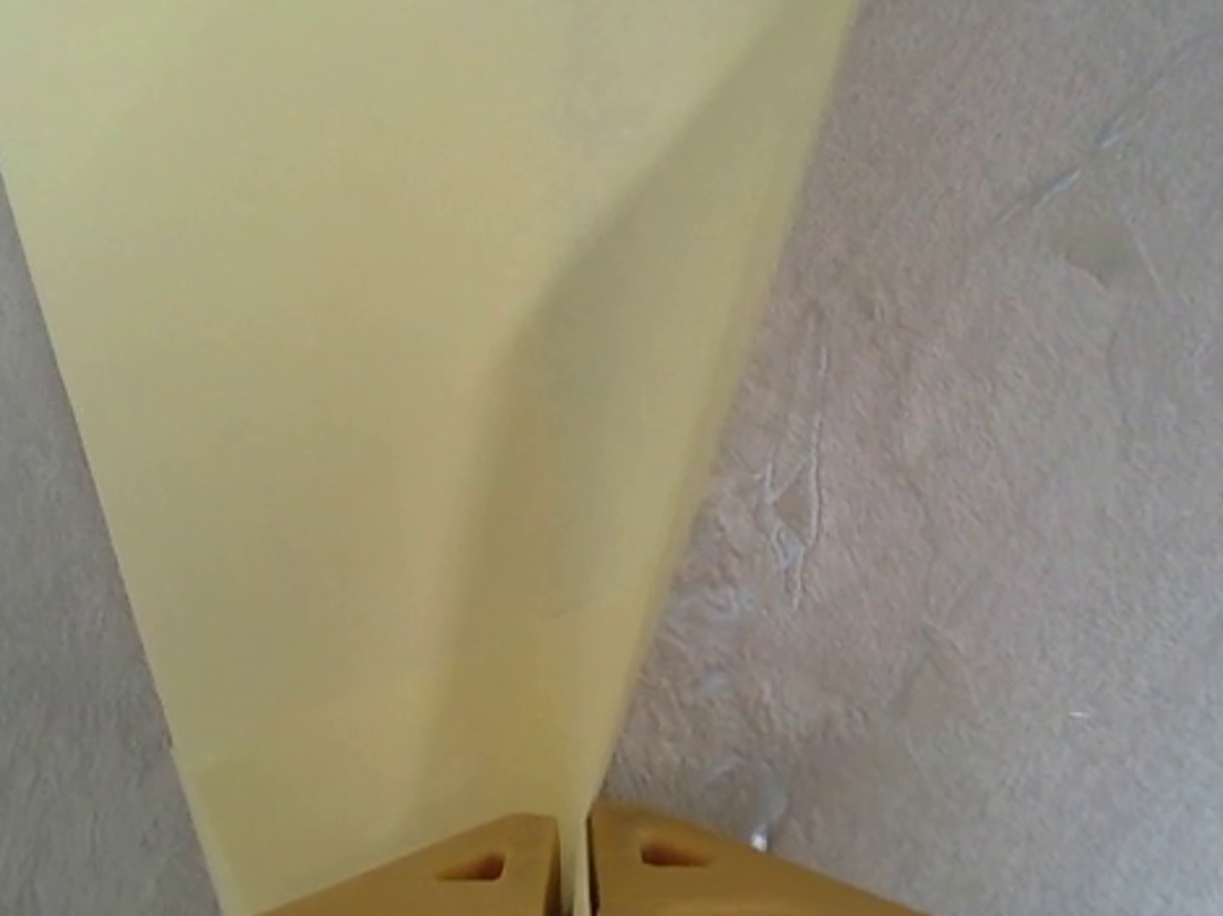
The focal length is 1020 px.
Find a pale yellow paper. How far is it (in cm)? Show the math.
Pixel: (402, 160)
Edges: (74, 402), (796, 186)
Size in the image = sqrt((796 - 74)^2 + (402 - 186)^2) = 754 px
Real size: about 8.7 cm
Distance = focal length * real size / size in the image = 1020 * 8.7 / 754 = 11.8 cm
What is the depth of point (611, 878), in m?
0.08
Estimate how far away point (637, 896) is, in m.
0.07
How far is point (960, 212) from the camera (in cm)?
11.0
